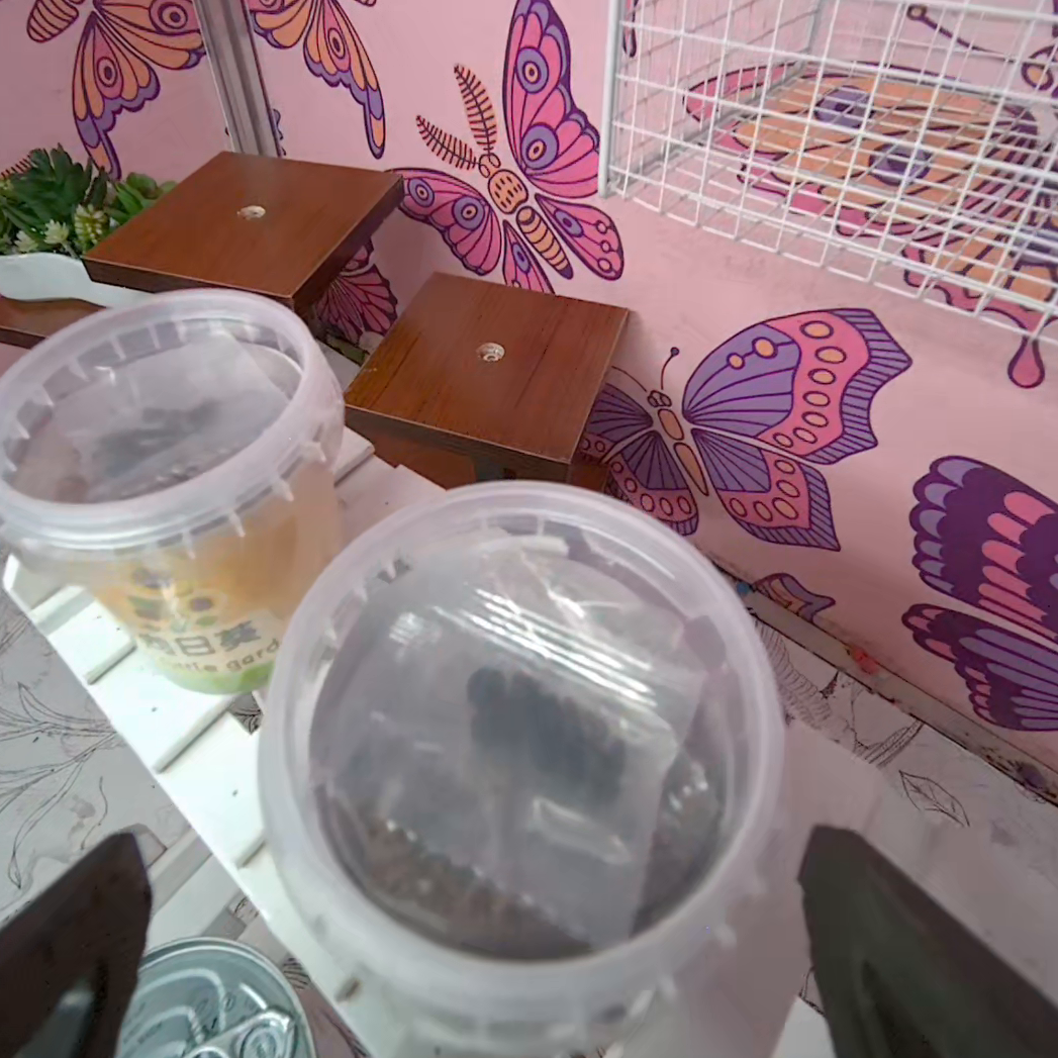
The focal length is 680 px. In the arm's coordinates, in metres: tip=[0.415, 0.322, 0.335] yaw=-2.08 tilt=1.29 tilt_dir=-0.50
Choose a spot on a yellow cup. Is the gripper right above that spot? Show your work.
Yellow cup: pixel (154, 457)
Going straight down, the gripper lands at: (481, 875)
Offset right in the image ≈ -0.062 m
Offset up in the image ≈ 0.062 m
Image right, in the arm's axes = (cos(yaw), sin(yaw)) = (cos(-2.08), sin(-2.08)) = (-0.487, -0.873)
Image up, in the arm's axes = (-sin(yaw), cos(yaw)) = (0.873, -0.487)
Move = offset right · image right + offset up · image up = -0.062 · (-0.487, -0.873) + 0.062 · (0.873, -0.487) = (0.084, 0.024) m
New position = tip + move = (0.415, 0.322) + (0.084, 0.024) = (0.499, 0.346) m
Length of the move = √(0.084² + 0.024²) = 0.087 m
Lined up (within 0.02 m)? 0.087 ≥ 0.02, so no
